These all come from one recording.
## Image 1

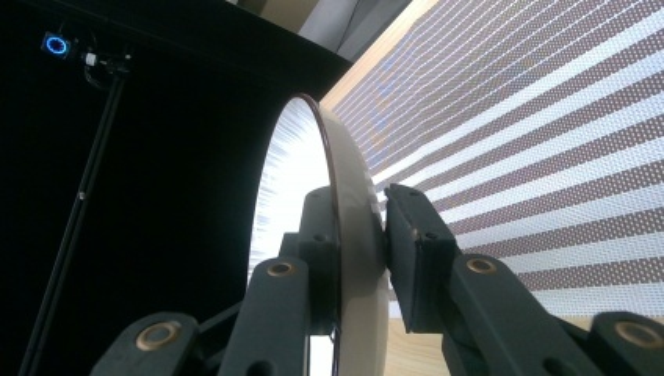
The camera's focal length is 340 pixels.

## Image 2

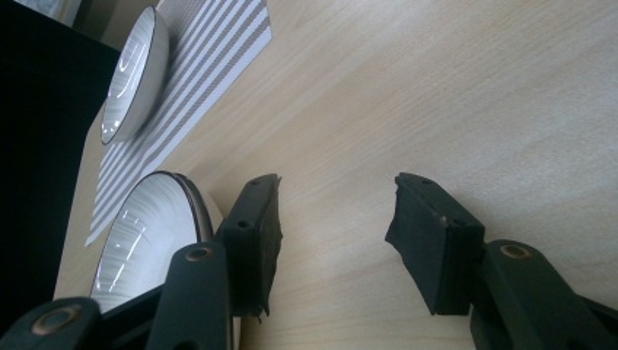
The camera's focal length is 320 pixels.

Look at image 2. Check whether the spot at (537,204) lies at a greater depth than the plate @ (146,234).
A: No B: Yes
A
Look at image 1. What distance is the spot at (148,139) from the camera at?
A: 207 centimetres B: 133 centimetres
B
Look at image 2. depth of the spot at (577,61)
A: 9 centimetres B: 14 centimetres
A
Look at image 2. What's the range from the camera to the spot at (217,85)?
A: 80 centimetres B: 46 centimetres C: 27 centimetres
C
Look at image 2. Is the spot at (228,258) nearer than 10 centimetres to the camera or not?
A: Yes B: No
A
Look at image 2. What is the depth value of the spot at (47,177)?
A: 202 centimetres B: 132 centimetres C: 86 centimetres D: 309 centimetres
B
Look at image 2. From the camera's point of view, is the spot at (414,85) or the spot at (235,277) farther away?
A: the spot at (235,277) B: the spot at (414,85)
B
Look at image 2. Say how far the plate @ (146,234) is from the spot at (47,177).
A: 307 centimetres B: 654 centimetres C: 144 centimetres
C
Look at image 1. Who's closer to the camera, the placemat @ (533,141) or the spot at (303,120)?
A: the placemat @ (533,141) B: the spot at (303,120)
B
